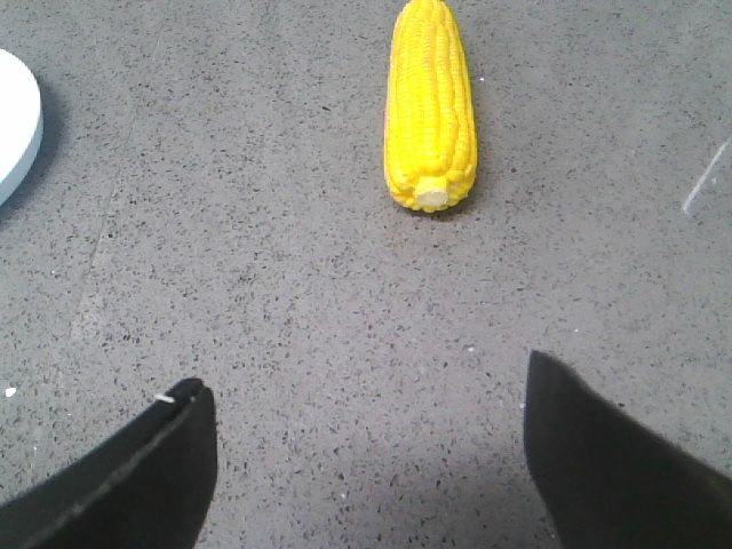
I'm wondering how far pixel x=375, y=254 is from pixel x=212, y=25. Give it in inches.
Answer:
My estimate is 9.2 in.
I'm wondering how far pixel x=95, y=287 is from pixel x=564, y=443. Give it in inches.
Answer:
My estimate is 10.5 in.
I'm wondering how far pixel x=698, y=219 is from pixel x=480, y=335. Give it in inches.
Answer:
My estimate is 5.7 in.
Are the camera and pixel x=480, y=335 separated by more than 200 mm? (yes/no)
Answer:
Yes.
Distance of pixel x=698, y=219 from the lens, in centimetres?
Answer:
31.5 cm, roughly.
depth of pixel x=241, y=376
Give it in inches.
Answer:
It's roughly 10.6 in from the lens.
